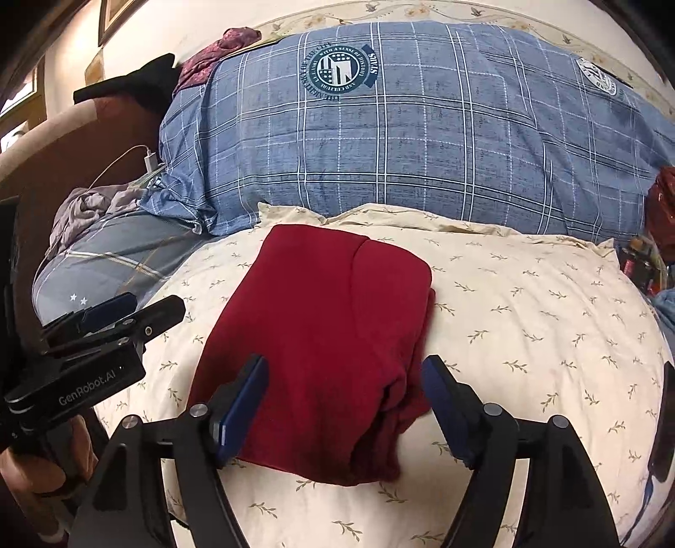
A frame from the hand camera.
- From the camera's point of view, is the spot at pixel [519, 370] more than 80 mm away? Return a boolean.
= True
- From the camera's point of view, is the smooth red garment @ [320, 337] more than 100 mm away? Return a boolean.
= True
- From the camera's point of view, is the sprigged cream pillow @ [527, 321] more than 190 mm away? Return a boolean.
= True
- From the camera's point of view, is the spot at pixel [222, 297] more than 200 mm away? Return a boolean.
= True
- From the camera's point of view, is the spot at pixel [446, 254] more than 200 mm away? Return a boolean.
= True
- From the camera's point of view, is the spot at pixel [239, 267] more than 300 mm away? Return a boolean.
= True
